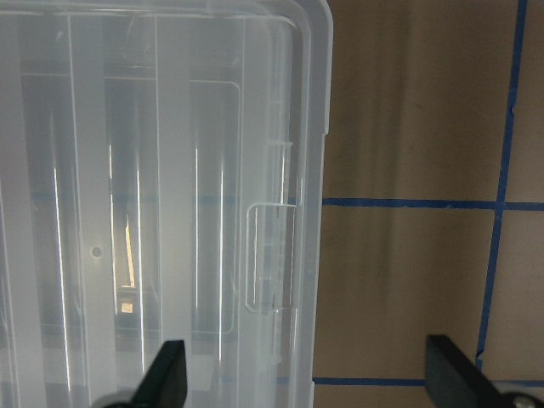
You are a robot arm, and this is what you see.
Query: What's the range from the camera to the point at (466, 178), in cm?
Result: 47.6
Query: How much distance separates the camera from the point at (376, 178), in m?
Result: 0.476
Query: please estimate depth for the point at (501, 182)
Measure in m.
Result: 0.476
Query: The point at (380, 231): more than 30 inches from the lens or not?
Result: No.
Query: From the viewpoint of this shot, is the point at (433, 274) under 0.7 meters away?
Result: Yes.
